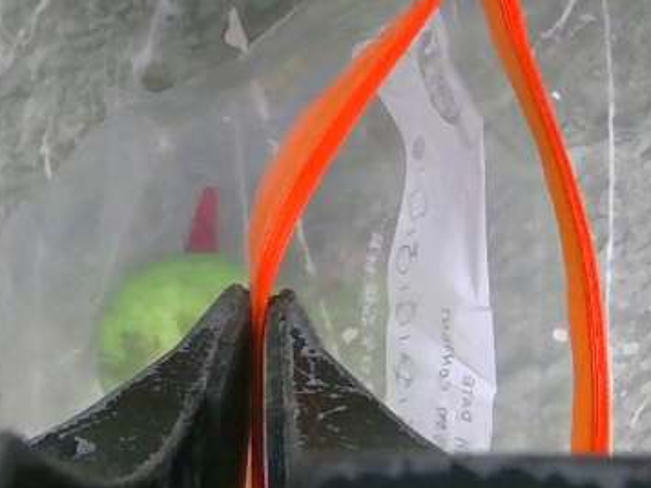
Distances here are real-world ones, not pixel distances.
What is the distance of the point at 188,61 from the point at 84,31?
5.3 cm

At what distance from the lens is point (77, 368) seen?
1.168ft

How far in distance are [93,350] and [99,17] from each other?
0.165m

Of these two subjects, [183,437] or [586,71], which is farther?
[586,71]

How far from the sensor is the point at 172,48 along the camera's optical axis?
391mm

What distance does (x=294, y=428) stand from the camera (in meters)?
0.081

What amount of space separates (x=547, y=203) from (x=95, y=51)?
0.812 feet

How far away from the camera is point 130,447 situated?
3.02 inches

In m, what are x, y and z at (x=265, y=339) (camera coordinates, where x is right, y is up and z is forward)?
(-0.009, -0.014, 0.118)

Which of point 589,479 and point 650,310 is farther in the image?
point 650,310

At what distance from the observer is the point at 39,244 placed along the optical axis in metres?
0.360

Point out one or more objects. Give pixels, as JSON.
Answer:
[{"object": "green round fruit", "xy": [159, 314]}]

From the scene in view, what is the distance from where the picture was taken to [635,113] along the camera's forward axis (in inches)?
17.64

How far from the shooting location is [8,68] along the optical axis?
0.370 metres

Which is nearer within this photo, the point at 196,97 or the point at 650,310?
the point at 196,97

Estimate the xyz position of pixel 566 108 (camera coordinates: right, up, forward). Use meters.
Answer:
(0.133, 0.075, 0.438)

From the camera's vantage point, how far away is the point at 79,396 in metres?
0.354

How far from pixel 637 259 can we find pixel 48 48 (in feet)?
1.069
